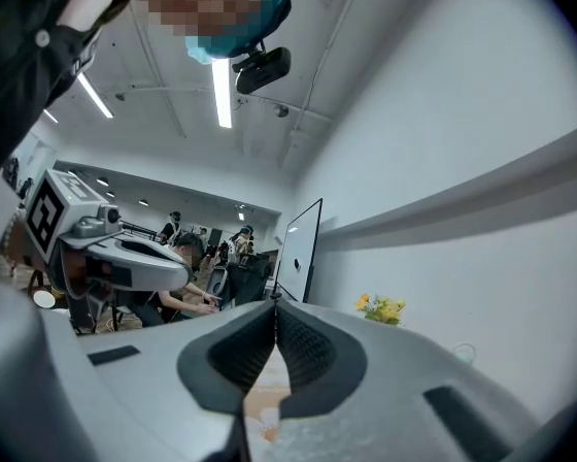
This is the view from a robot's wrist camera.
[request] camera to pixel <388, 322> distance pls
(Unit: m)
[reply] 0.492
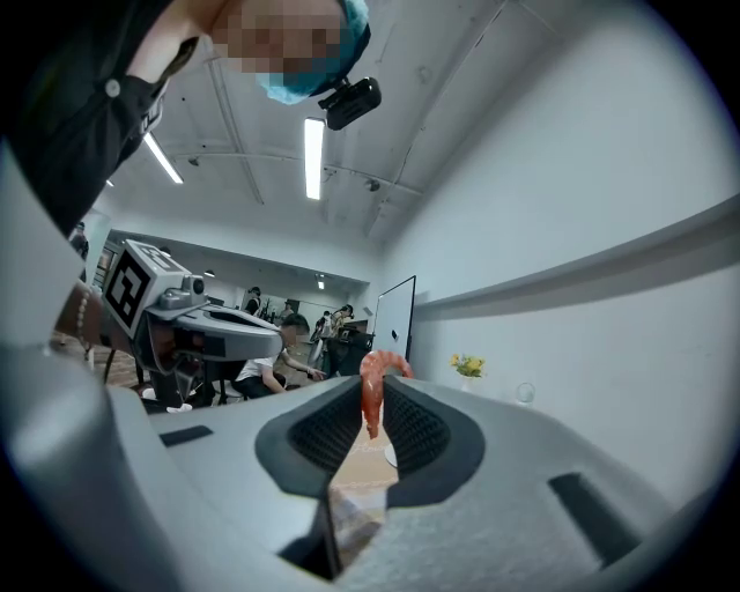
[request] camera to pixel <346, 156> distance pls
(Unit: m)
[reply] 1.994
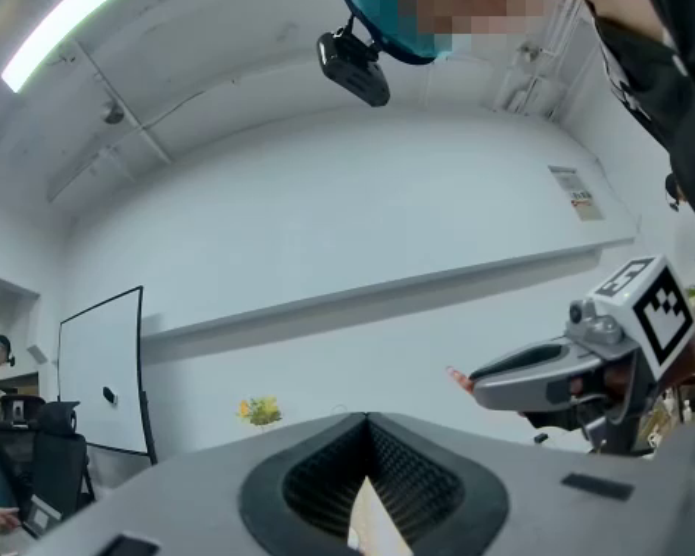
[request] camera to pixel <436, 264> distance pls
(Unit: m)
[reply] 1.098
